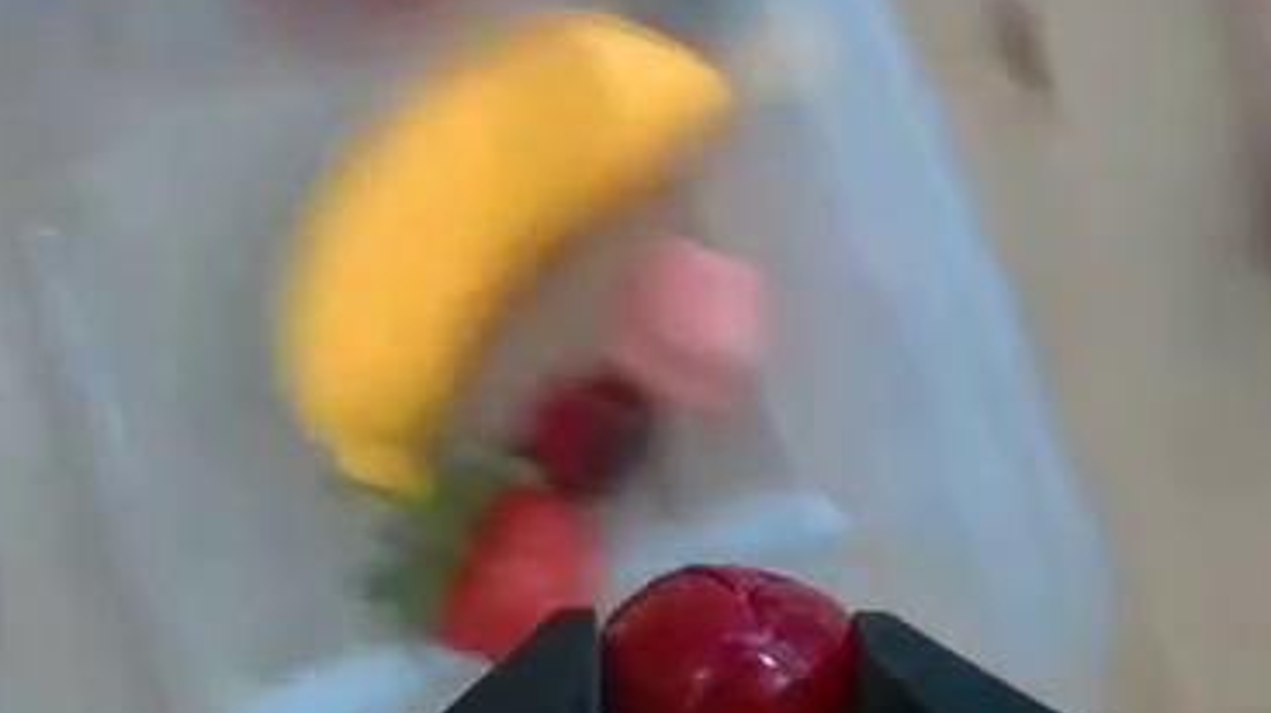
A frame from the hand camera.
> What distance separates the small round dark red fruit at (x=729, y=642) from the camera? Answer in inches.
The depth of the small round dark red fruit at (x=729, y=642) is 3.9 inches.
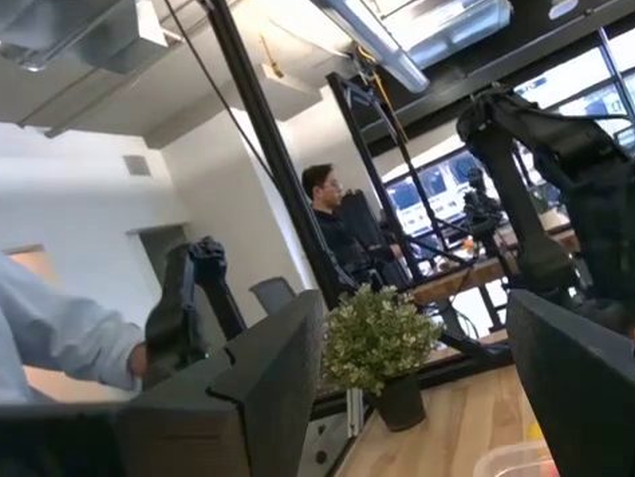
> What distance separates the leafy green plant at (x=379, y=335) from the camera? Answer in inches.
The depth of the leafy green plant at (x=379, y=335) is 24.7 inches.
